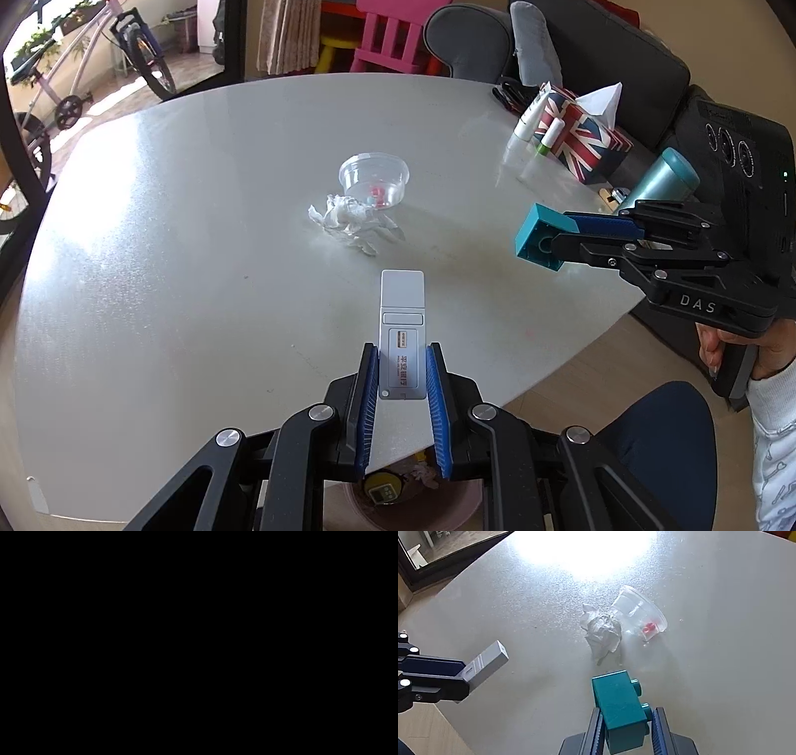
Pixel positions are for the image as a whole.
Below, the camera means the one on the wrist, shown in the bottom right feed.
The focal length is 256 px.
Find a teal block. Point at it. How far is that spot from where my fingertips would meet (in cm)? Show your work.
Where the fingertips would meet: pixel (628, 724), depth ≈ 12.9 cm
Teal block: pixel (620, 704), depth ≈ 12.0 cm
Ahead = object depth - fingertip depth = 12.0 - 12.9 = -0.9 cm
Right of the fingertips ≈ -0.4 cm
Down from the fingertips ≈ -1.3 cm
Distance = √(ahead² + right² + down²) = √((-0.9)² + (-0.4)² + (-1.3)²) = 1.6 cm
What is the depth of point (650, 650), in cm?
26.1
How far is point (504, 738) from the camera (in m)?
0.22
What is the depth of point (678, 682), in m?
0.23
